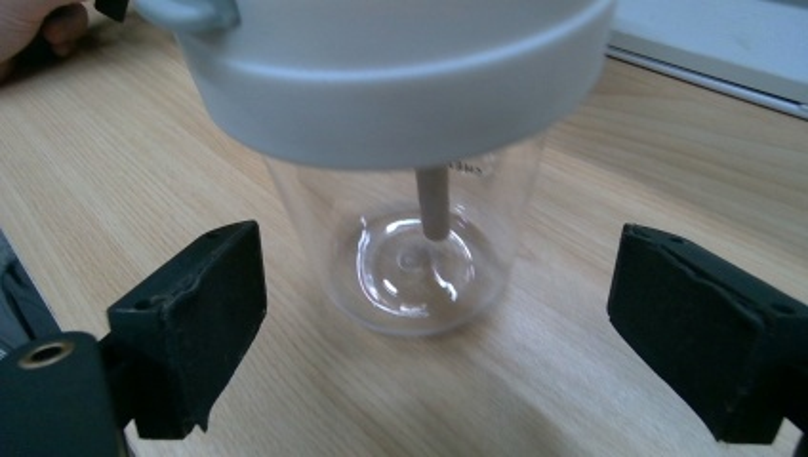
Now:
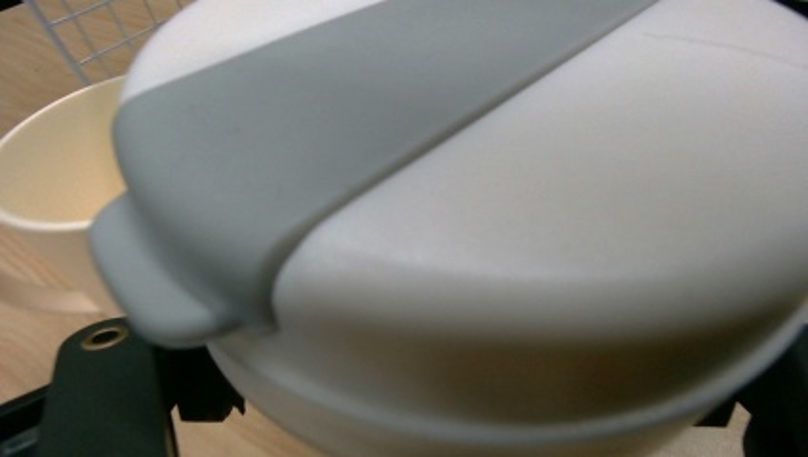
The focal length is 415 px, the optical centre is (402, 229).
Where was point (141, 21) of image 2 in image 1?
out of view
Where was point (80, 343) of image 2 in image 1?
on the gripper
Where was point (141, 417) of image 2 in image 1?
on the gripper
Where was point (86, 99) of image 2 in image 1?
out of view
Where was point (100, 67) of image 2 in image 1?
out of view
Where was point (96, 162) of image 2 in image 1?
out of view
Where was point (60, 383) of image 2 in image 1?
on the gripper
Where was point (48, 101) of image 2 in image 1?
out of view
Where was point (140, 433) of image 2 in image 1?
on the gripper
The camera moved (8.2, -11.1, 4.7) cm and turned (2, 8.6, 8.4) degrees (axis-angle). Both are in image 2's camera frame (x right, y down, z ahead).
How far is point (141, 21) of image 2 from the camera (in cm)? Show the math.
Same point in image 1: out of view, so can't triangulate
Estimated depth ≈ 40.1 cm
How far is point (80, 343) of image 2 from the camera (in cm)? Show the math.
Same point in image 1: it moves with the camera, so can't triangulate
Estimated depth ≈ 7.2 cm
